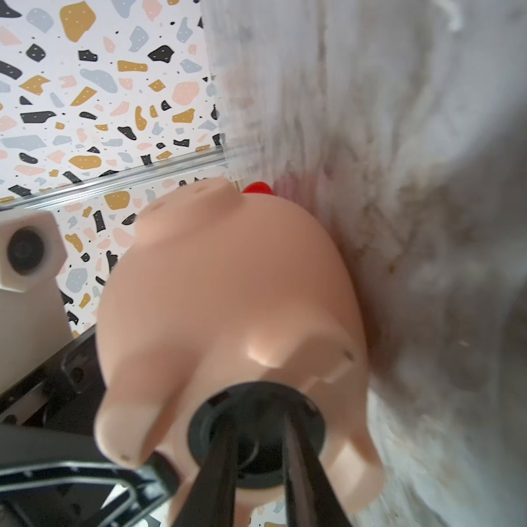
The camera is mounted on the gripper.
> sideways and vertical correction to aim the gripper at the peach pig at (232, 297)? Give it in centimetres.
0.8 centimeters left and 4.2 centimeters up
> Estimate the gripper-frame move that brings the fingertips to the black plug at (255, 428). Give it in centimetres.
0.2 centimeters left, 0.5 centimeters up and 0.3 centimeters back
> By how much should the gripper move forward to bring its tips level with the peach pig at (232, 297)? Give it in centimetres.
0.7 centimeters
